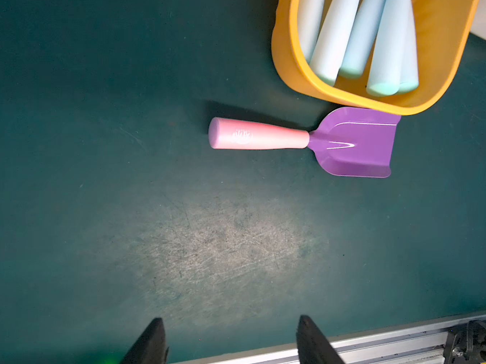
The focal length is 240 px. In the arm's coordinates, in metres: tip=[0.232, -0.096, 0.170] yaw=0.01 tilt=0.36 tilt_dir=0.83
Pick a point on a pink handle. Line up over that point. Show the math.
Pink handle: pixel (301, 140)
Spot straight below the gripper: (193, 195)
Offset right in the picture: about 0.108 m
Offset up in the picture: about 0.051 m
Picture right, in the arm's axes = (cos(yaw), sin(yaw)) = (cos(0.01), sin(0.01)) = (1.000, 0.010)
Picture up, in the arm's axes = (-sin(yaw), cos(yaw)) = (-0.010, 1.000)
Move = offset right * picture right + offset up * picture up = 0.108 * (1.000, 0.010) + 0.051 * (-0.010, 1.000) = (0.107, 0.052) m
New position = tip + move = (0.232, -0.096) + (0.107, 0.052) = (0.339, -0.044) m
Distance to move = sqrt(0.107^2 + 0.052^2) = 0.119 m
Lined up already (within 0.02 m)? 0.119 >= 0.02, so no
